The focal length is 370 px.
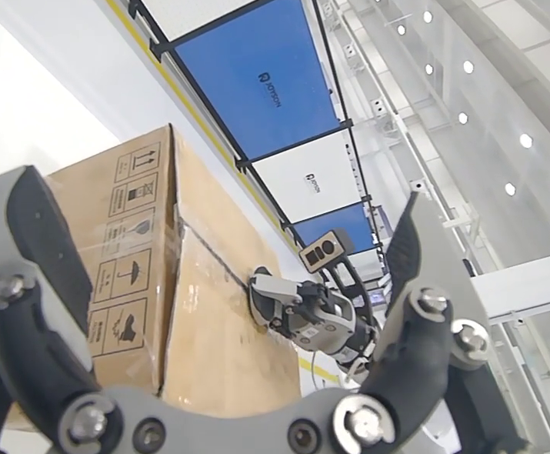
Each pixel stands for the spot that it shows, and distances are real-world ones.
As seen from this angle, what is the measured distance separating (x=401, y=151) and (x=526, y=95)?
2076 mm

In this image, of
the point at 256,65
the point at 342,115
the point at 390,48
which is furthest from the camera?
the point at 390,48

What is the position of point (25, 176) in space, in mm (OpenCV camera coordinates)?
(-63, -12, 84)

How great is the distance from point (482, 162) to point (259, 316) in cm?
720.9

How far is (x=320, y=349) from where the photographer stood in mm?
437

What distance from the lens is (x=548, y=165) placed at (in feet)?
17.467

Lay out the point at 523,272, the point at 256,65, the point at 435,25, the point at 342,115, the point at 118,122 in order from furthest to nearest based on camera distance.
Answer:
the point at 435,25 → the point at 523,272 → the point at 342,115 → the point at 256,65 → the point at 118,122

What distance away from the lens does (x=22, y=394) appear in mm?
65

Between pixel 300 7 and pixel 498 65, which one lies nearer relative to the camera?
pixel 300 7

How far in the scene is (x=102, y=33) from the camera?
174.0cm

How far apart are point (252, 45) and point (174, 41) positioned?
21.84 inches

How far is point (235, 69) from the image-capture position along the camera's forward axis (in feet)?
8.557

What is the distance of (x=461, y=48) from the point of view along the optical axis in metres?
5.902

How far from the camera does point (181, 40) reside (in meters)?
2.325

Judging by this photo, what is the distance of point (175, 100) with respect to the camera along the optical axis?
2.446 metres

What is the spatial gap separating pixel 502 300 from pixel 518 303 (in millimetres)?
196

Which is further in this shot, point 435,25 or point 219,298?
point 435,25

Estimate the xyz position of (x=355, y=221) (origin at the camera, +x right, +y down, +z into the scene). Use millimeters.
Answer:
(954, -71, 4612)

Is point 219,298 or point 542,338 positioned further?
point 542,338

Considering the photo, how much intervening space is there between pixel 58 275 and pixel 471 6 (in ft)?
22.898

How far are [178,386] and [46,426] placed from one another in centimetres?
18.3

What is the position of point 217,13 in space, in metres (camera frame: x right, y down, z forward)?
(-0.362, -1.390, 2.211)

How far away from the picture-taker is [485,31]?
5.492 m
